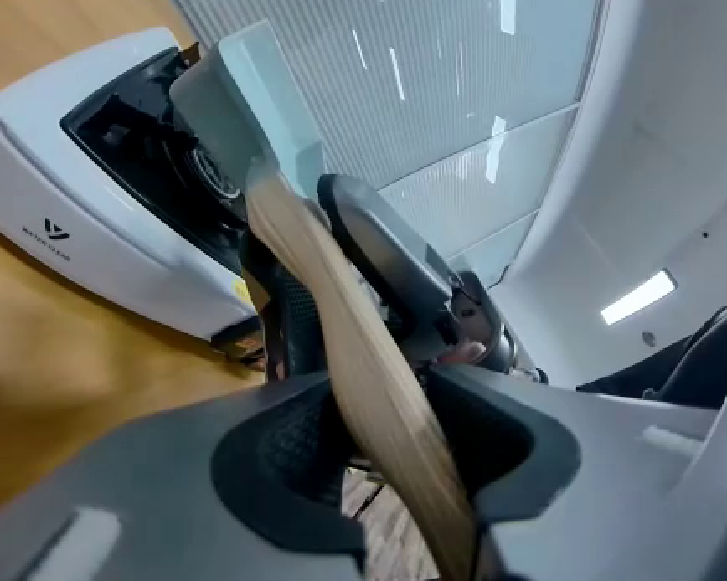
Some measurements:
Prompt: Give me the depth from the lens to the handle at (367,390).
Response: 8.8 centimetres

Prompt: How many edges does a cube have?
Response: Twelve edges

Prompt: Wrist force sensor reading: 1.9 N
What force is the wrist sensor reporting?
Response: 1.9 N

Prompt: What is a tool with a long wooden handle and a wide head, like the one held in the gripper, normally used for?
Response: It is normally used for brushing or scrubbing surfaces by hand.

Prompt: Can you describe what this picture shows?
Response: A dark-padded gripper holds a wooden-handled tool with a pale blue-green head, near a white machine with a dark opening and a ribbed, translucent panel.

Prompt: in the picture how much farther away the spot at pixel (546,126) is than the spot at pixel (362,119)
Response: 23.5 centimetres

